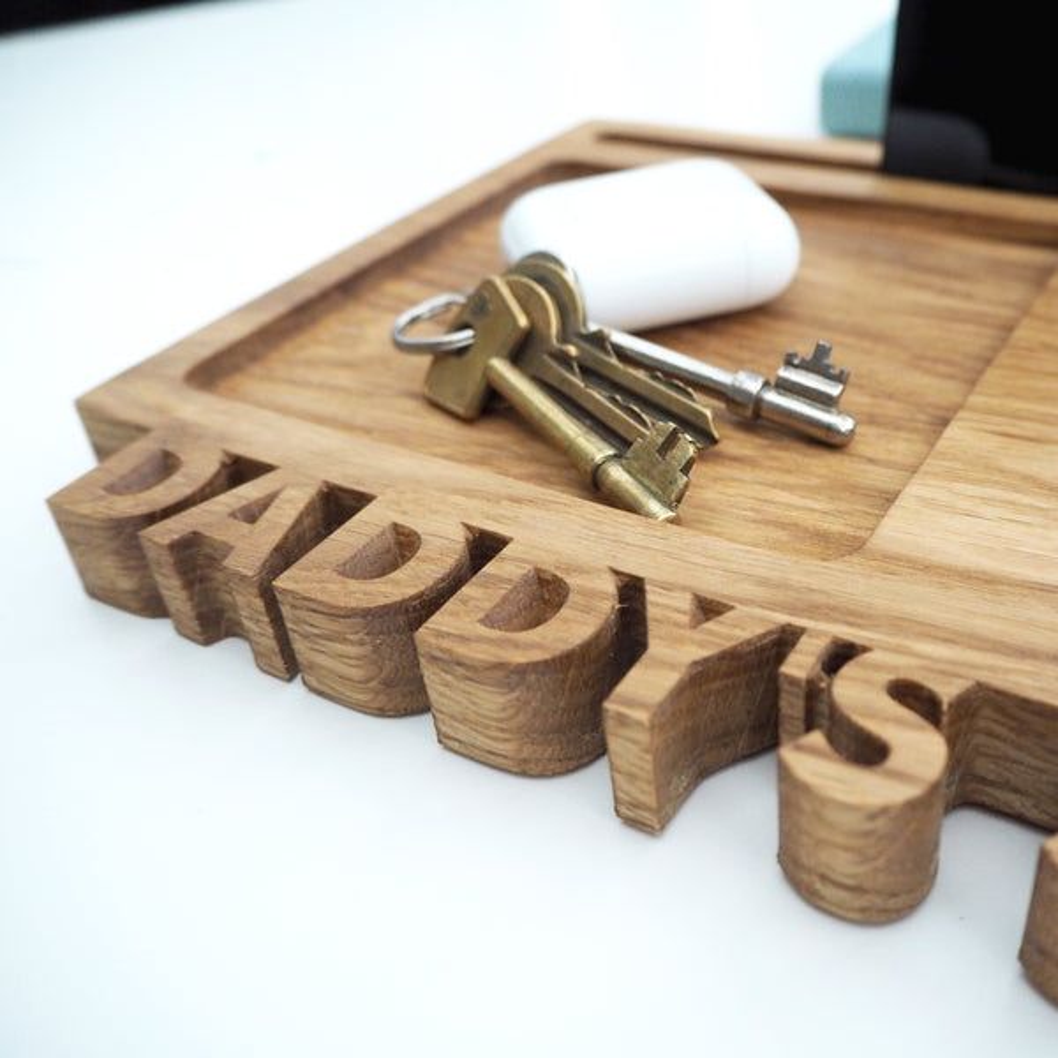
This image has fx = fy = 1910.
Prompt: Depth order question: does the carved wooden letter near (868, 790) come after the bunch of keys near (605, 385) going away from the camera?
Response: No.

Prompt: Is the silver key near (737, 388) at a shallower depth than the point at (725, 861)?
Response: No.

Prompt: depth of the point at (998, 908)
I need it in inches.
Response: About 9.9 inches.

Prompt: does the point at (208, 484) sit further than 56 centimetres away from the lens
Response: No.

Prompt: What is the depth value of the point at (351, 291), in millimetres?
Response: About 378 millimetres.

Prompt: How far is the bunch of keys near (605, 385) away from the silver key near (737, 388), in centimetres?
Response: About 2.2 centimetres.

